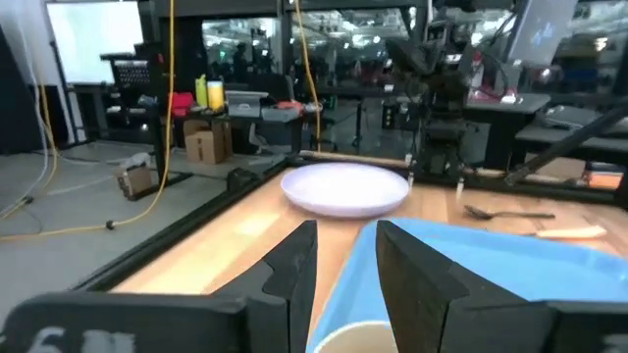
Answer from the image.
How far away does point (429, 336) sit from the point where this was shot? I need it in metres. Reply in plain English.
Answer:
Somewhere near 0.06 meters.
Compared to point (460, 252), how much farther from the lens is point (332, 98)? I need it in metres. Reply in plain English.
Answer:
By about 3.16 meters.
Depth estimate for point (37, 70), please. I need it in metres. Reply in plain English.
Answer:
The depth is 3.62 meters.
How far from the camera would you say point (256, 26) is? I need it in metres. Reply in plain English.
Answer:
Somewhere near 3.76 meters.
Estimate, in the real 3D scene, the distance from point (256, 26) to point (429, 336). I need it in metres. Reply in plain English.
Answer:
I'd say 4.20 meters.
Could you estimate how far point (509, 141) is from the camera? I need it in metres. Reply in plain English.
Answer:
1.06 meters or so.
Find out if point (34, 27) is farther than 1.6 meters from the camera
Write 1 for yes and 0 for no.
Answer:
1
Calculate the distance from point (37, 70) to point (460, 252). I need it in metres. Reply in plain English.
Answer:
Estimated: 4.85 meters.
